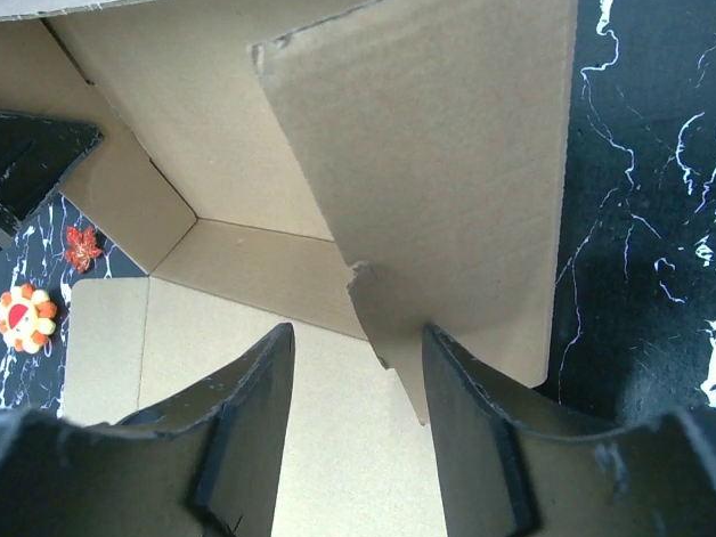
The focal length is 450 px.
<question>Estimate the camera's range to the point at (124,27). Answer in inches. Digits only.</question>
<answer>8.7</answer>
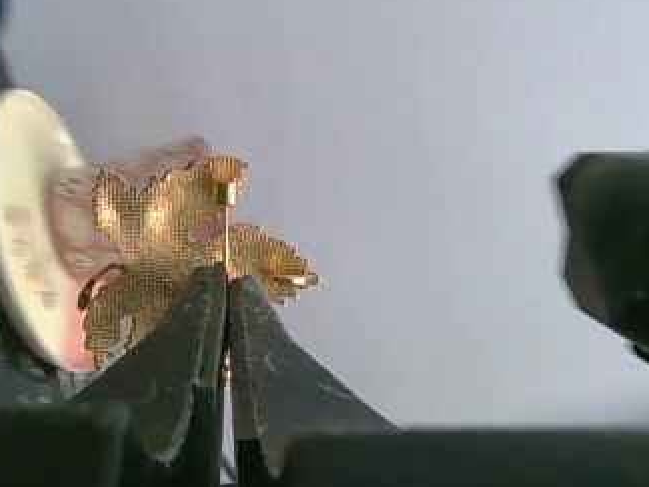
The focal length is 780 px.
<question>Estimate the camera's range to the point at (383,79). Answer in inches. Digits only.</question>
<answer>26.1</answer>
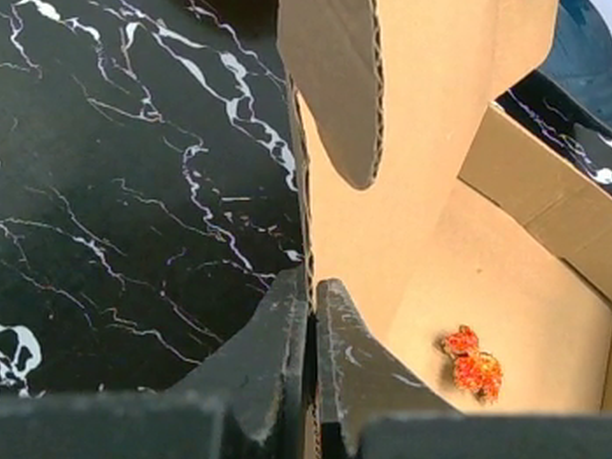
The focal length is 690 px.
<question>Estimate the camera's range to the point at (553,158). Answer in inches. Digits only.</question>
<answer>17.1</answer>
